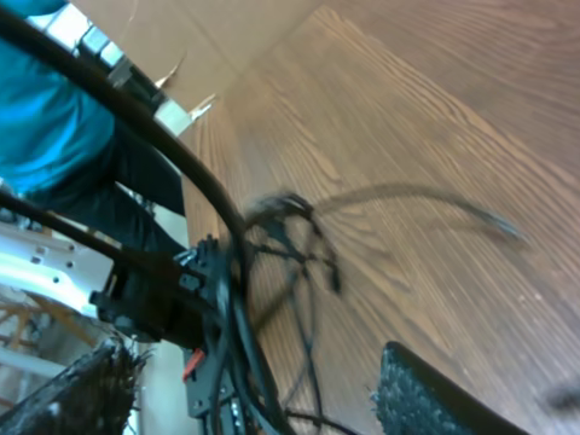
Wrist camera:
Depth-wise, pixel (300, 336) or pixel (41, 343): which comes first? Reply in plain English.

pixel (300, 336)

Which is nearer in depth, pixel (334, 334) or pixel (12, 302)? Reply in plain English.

Pixel (334, 334) is the nearer one.

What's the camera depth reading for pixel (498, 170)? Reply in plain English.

Estimated at 15.3 in.

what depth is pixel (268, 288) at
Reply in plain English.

Close to 19.1 in.

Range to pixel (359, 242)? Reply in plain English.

About 17.4 in.

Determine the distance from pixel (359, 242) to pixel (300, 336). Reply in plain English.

4.8 in

